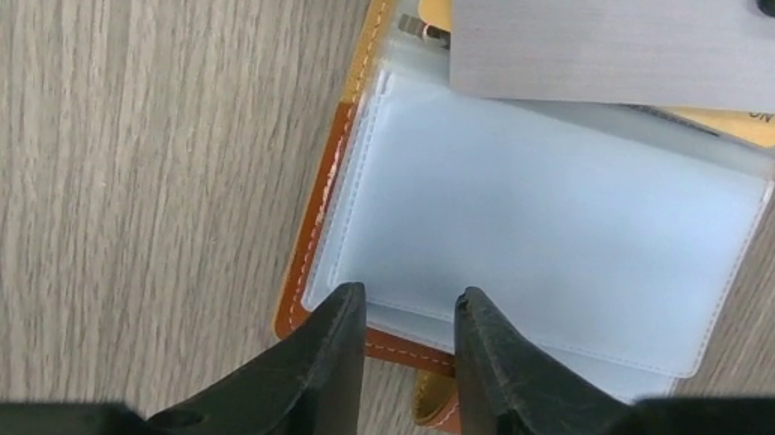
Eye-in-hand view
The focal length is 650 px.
Lining my fingers up with the wallet near (578, 206) takes a sideways move of 1.5 inches right.
The approach depth from the fingertips to the wallet near (578, 206) is about 0.5 inches.
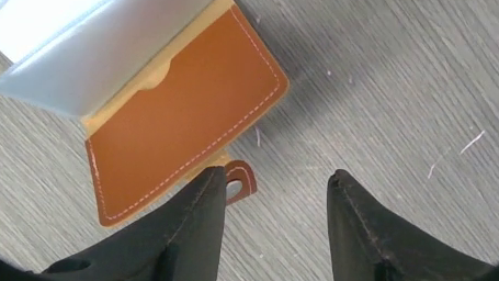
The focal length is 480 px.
Lining my fingers up with the wallet takes a sideways move of 1.1 inches left.
The approach depth from the fingertips to the wallet is about 2.6 inches.
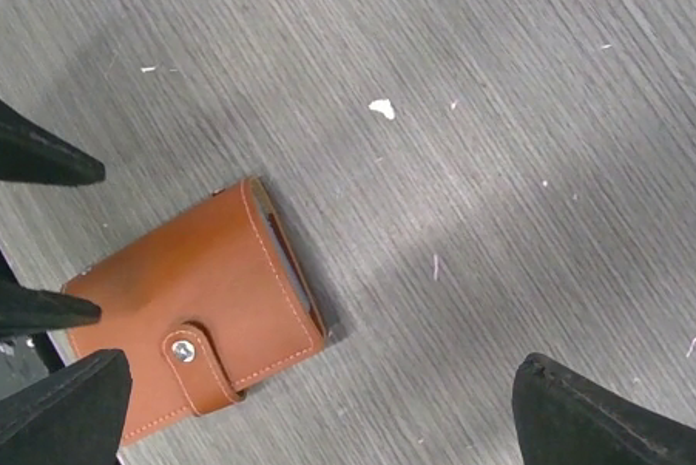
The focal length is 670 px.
Lining my fingers up with the wallet takes a sideways move of 1.8 inches left.
The approach depth from the fingertips to the wallet is about 3.4 inches.
